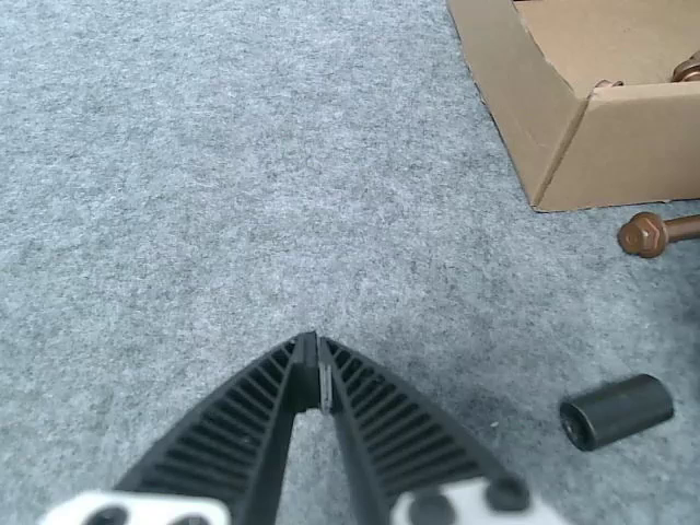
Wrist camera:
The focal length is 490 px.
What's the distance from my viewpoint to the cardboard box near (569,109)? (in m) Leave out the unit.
0.198
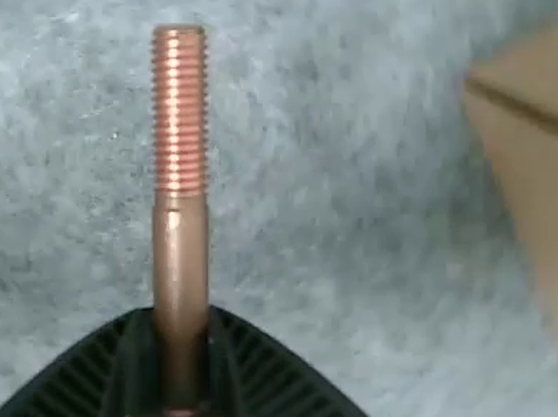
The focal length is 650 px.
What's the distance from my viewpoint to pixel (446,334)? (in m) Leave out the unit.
0.260
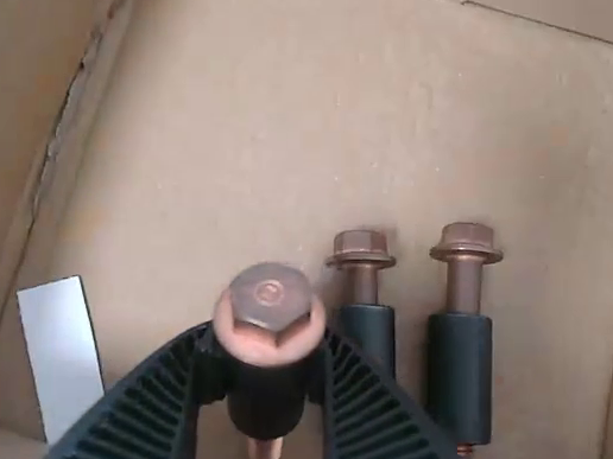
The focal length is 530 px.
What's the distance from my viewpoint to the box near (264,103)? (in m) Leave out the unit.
0.182
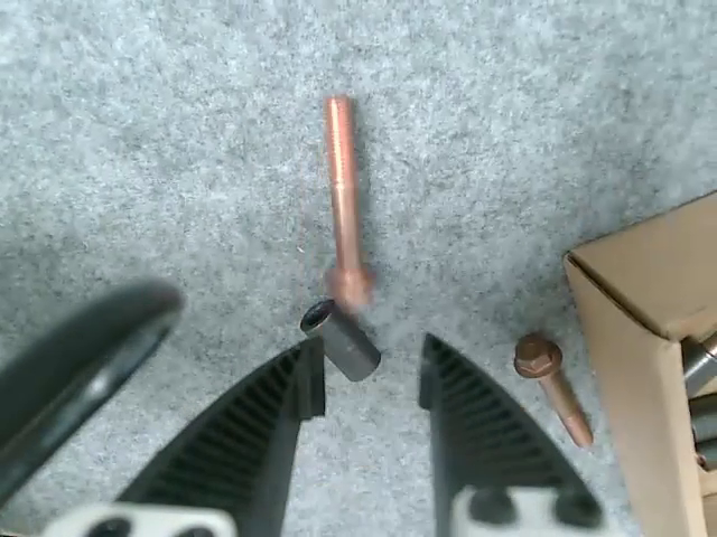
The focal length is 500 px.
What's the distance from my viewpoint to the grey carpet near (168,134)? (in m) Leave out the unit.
0.182
